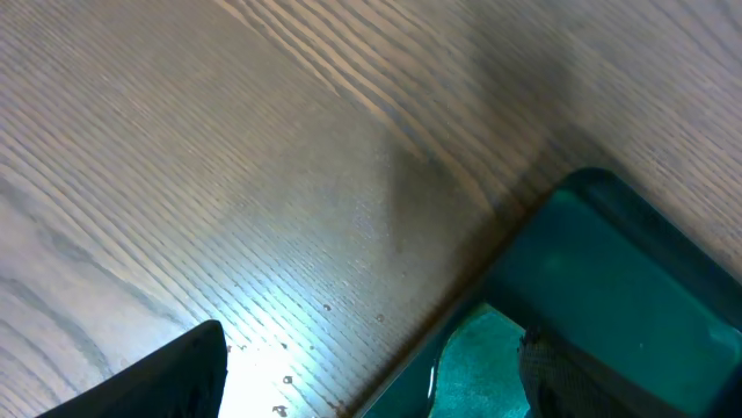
[request] In the left-right direction, how far is the dark green tray near column 601, row 276 from the fingers?
A) left: 0.15 m B) right: 0.15 m
[reply] B
[request] How far away along the pointing direction is the dark green tray near column 601, row 276 from the gripper fingertips?
A) 0.31 m B) 0.21 m C) 0.14 m D) 0.09 m
[reply] C
